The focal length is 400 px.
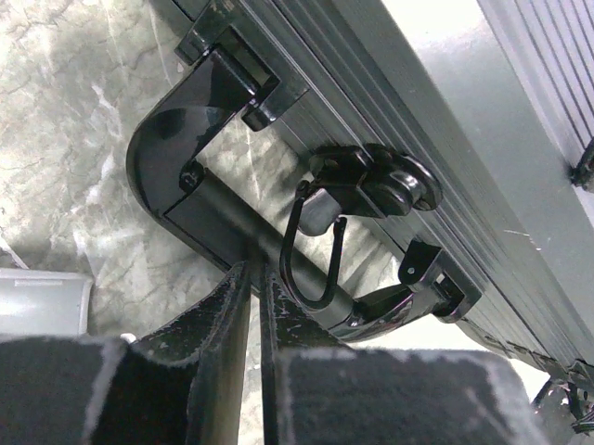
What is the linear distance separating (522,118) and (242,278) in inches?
3.50

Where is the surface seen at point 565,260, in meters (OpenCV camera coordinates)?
(0.084, 0.012, 0.130)

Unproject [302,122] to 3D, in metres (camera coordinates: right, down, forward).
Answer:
(0.002, -0.036, 0.146)

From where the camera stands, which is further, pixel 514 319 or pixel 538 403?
pixel 538 403

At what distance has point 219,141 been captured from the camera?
15.9 centimetres

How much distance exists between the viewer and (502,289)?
0.546ft

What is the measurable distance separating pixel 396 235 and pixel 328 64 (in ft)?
0.31

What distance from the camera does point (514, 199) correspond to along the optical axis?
0.12m

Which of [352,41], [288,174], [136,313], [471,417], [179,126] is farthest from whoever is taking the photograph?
[288,174]

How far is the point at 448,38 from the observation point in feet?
0.29

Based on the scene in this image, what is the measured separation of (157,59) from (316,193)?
7.6 cm

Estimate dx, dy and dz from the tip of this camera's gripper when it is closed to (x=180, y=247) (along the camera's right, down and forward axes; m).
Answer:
(-0.030, -0.008, 0.007)

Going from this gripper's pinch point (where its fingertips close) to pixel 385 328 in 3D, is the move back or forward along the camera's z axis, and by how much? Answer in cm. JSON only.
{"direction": "forward", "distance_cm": 3.2}

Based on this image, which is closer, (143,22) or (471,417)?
(471,417)

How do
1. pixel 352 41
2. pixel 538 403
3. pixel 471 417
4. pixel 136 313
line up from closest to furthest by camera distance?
pixel 471 417 < pixel 352 41 < pixel 136 313 < pixel 538 403

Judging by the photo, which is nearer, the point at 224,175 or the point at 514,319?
the point at 224,175

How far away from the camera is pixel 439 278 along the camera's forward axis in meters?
0.17

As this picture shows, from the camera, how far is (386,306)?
0.574 ft

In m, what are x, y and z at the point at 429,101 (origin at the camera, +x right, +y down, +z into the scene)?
(0.032, -0.030, 0.101)

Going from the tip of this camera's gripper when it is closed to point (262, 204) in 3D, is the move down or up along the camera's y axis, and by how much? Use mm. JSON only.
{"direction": "up", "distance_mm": 26}

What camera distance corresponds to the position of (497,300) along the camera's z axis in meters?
0.18

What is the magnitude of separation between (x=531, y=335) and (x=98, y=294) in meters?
0.19

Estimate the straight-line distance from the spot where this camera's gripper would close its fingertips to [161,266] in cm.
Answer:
3.7

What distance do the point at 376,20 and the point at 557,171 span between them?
0.07 meters

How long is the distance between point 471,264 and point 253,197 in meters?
0.09

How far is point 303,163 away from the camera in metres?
0.18

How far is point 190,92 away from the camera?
11.6cm
